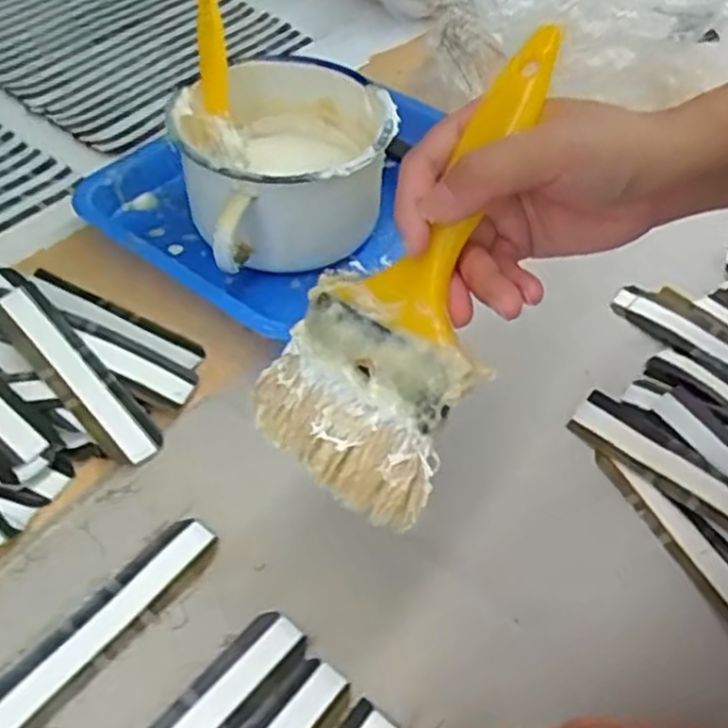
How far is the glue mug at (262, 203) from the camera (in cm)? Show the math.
Edge pixels: (167, 132), (399, 132)
Actual span ≈ 16.8 cm
Span in the image = 399 − 167 = 232 px
Focal length ≈ 760 px
Distance = focal length × actual span / span in the image = 760 × 16.8 / 232 = 55.0 cm
